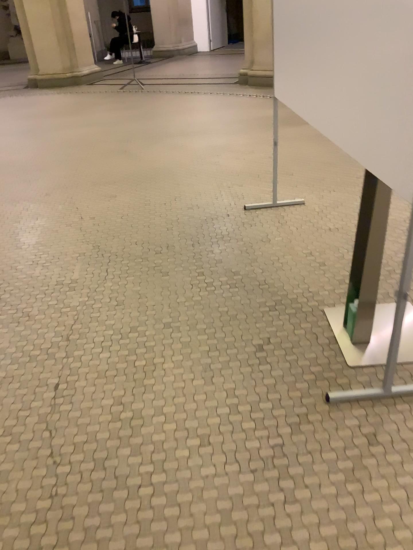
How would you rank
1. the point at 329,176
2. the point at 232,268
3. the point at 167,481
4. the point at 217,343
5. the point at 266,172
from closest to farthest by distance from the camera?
the point at 167,481 → the point at 217,343 → the point at 232,268 → the point at 329,176 → the point at 266,172

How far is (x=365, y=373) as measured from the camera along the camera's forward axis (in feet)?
5.86

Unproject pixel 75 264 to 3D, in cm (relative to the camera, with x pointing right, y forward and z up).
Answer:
(-78, 272, 3)

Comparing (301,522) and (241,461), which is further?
(241,461)

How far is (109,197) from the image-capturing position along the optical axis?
11.9ft

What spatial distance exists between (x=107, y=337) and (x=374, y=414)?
1.17 m

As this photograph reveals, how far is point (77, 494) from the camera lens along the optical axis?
1423 millimetres

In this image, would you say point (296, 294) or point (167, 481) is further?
point (296, 294)

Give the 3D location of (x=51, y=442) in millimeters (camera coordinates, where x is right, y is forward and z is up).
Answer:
(-541, 1606, -611)

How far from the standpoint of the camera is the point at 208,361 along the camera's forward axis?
1.90 meters

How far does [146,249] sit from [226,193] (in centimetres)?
99

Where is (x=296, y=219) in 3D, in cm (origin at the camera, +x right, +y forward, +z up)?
(61, 304, 33)

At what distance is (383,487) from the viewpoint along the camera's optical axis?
1.36 meters

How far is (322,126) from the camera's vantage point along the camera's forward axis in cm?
197

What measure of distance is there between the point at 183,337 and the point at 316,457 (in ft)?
2.61

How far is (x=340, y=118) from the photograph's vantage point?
178cm

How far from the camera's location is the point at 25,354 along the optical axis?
204 cm

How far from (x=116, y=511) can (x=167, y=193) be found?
8.54 ft

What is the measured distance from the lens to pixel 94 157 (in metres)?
4.60

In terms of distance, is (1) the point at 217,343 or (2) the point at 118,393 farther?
(1) the point at 217,343

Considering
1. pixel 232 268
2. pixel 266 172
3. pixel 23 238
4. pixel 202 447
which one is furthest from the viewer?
pixel 266 172

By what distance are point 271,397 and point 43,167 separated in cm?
360

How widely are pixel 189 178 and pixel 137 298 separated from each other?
180cm
